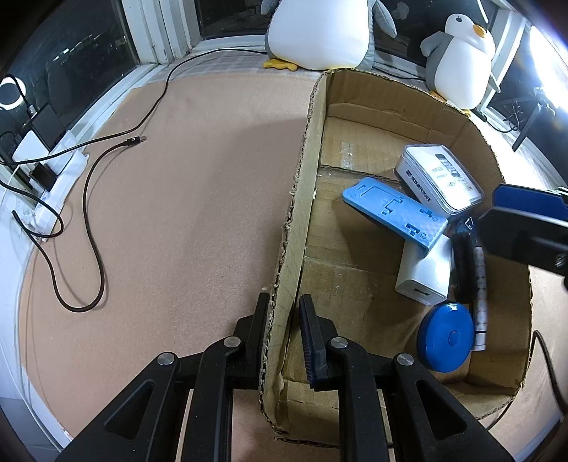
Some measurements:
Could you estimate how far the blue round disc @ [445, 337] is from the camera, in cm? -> 10.6 centimeters
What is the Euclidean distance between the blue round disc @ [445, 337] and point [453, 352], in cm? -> 1.4 centimeters
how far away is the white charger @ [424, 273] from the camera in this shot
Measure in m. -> 0.113 meters
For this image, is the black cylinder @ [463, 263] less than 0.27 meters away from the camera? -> yep
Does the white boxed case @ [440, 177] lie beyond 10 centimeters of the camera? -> yep
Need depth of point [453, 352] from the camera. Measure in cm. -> 10.1 centimeters
